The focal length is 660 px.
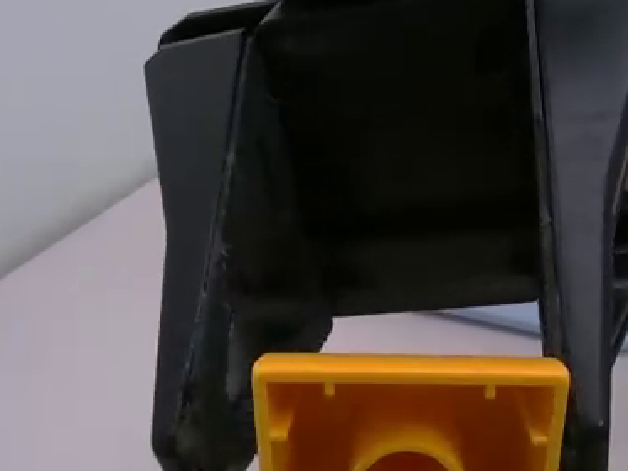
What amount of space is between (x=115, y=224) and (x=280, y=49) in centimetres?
57.1

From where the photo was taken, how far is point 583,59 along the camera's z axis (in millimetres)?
95

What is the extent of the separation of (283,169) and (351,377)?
7.3 cm

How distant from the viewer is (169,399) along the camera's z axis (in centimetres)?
7.9

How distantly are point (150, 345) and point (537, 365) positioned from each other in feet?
1.49

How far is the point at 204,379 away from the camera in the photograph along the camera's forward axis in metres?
0.08

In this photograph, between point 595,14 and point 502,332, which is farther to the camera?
point 502,332

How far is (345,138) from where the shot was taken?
13.5cm

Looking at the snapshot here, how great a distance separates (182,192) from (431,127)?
0.05m

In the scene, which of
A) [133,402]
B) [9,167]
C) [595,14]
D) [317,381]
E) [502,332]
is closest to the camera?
[317,381]

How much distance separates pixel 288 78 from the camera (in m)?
0.13

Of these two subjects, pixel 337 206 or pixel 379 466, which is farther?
pixel 337 206

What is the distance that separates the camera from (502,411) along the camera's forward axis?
0.07 m

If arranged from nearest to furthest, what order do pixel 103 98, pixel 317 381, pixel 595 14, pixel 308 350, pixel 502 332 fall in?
pixel 317 381, pixel 595 14, pixel 308 350, pixel 502 332, pixel 103 98

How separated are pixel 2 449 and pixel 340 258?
1.100 ft

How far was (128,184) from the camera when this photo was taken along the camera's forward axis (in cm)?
76.2

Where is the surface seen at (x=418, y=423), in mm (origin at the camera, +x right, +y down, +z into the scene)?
(11, 20, 69)

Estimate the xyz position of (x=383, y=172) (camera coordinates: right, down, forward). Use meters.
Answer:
(0.014, -0.013, 0.137)

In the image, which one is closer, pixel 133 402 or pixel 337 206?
pixel 337 206

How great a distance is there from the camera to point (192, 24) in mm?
143

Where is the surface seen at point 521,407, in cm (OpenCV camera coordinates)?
(2.2, 1.9, 6.8)

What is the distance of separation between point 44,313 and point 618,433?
43.1cm

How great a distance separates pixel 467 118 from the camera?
0.417ft
